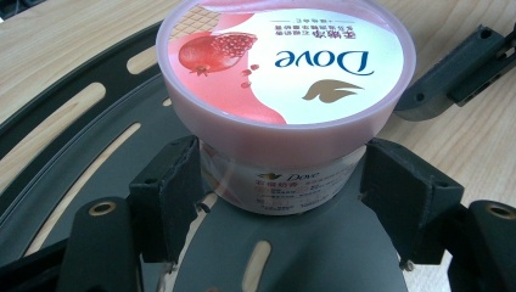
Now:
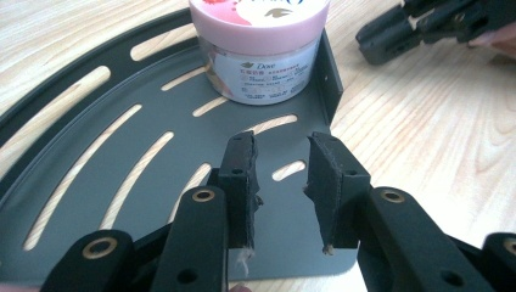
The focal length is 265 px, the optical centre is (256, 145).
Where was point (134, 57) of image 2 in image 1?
[133, 70]
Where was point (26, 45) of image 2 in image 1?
[29, 64]
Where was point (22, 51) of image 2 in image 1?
[25, 71]
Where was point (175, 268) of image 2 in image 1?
on the gripper
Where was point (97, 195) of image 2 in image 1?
hidden
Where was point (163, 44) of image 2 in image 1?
hidden
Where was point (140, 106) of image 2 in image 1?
[139, 125]
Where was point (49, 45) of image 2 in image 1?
[51, 63]
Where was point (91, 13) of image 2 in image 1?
[95, 26]
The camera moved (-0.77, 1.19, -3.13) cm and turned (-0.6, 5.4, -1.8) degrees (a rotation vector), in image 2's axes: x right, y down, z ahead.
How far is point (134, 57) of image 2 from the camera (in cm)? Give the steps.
Same point in image 1: (133, 70)
Lens distortion: small
With the camera's turn undone = (133, 70) rotated by (0.6, -5.4, 1.8) degrees = (103, 59)
Parallax in x = 103 - 134 = -31 px
Pixels from centre = 103 - 256 = -153 px
Depth = (focal length * move right - pixels from centre * move ahead) / parallax = (265 * (-0.77) - (-153) * (-3.13)) / (-31) = (-204.05 - 478.89) / (-31) = -682.94 / (-31) = 22.0 cm
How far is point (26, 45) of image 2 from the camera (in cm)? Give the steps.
Same point in image 1: (29, 64)
Lens distortion: small
With the camera's turn undone = (29, 64) rotated by (0.6, -5.4, 1.8) degrees = (-16, 45)
Parallax in x = -16 - 26 = -42 px
Pixels from centre = -16 - 256 = -272 px
Depth = (focal length * move right - pixels from centre * move ahead) / parallax = (265 * (-0.77) - (-272) * (-3.13)) / (-42) = (-204.05 - 851.36) / (-42) = -1055.41 / (-42) = 25.1 cm
